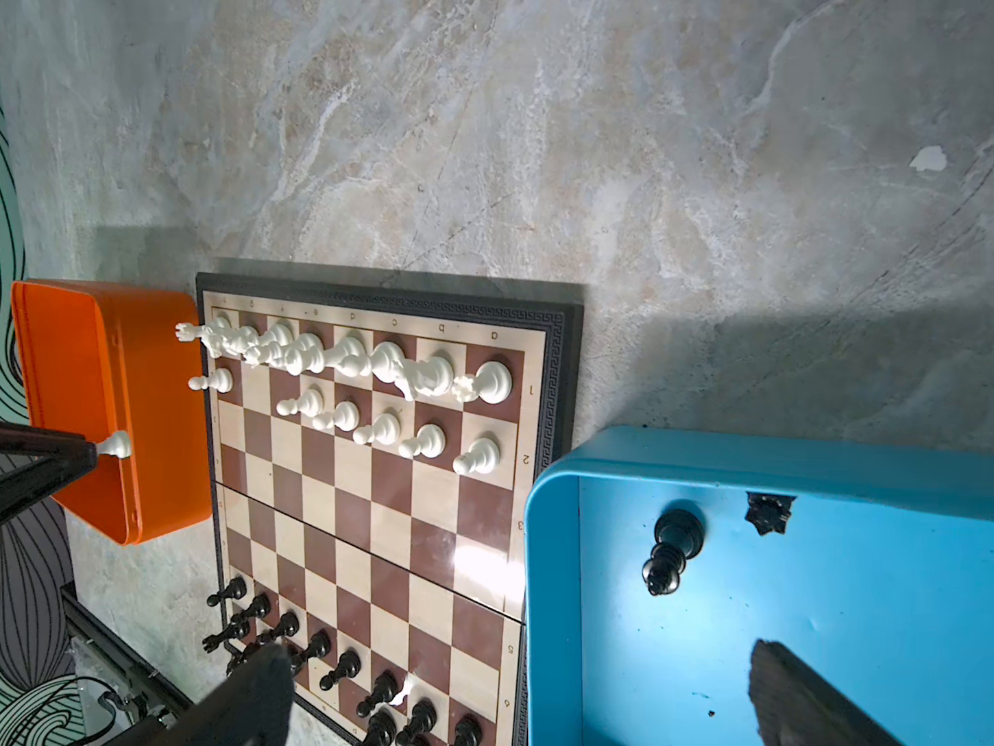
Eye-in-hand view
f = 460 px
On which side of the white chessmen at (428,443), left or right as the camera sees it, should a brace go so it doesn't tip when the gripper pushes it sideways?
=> left
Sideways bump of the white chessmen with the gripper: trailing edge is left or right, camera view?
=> right
